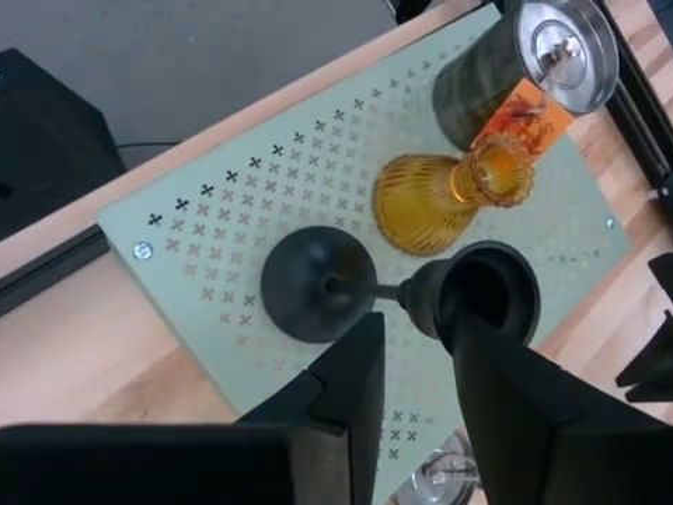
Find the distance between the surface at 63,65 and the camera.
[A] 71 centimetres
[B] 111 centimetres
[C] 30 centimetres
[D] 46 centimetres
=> B
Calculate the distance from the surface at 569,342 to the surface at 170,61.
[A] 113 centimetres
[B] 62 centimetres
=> A
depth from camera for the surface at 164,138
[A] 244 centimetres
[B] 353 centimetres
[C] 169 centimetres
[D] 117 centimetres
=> D
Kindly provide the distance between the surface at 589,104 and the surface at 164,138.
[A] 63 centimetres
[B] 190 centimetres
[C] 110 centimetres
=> C
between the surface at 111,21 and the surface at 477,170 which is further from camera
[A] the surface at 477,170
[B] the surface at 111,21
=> B
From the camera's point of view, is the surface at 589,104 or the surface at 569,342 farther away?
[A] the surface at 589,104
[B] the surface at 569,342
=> B
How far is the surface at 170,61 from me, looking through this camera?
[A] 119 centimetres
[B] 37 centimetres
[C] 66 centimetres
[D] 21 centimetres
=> A
